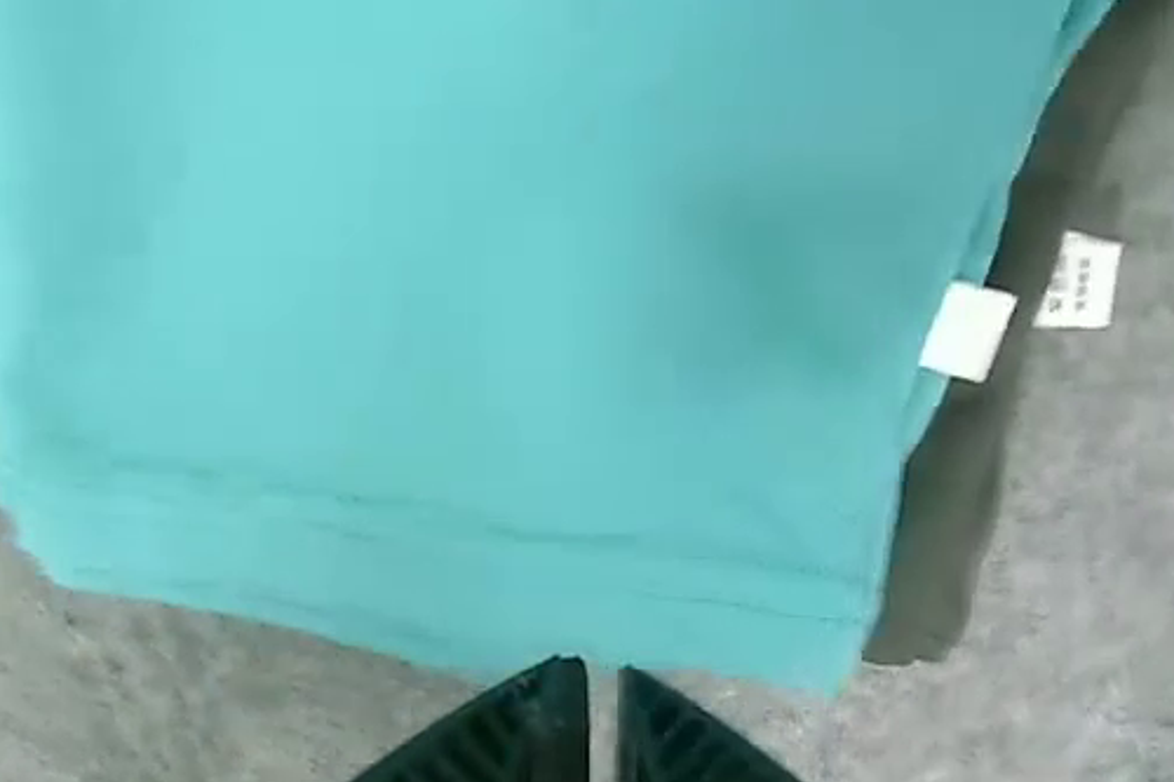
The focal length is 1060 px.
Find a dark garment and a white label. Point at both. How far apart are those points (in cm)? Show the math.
Dark garment: pixel (952, 484), depth ≈ 17.3 cm
White label: pixel (1083, 290), depth ≈ 17.4 cm
Difference across the image ≈ 3.9 cm
Depth difference = 17.4 - 17.3 = 0.1 cm
Distance = √(difference across the image² + depth difference²) = √(3.9² + 0.1²) = 3.9 cm
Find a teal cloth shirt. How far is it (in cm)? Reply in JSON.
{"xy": [451, 308], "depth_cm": 15.1}
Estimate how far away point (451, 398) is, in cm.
15.6
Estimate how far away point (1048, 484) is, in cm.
20.5
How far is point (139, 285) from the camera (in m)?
0.151
